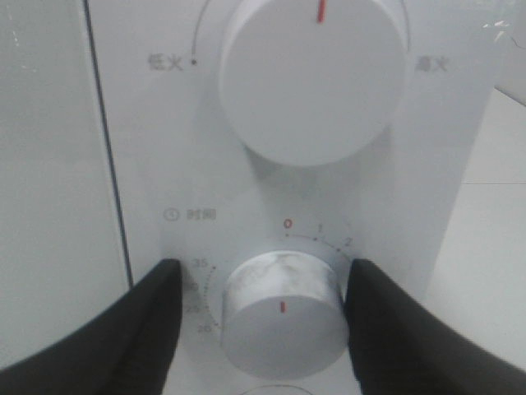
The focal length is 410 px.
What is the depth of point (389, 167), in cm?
10.7
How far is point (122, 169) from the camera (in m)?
0.10
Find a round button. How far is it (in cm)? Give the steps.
Location: (313, 69)
Edge pixels: (219, 83), (403, 83)
Apparent span = 403 - 219 = 184 px
Physical span: about 3.6 cm
Distance = focal length * physical span / apparent span = 410 * 3.6 / 184 = 8.0 cm
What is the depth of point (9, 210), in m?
0.11
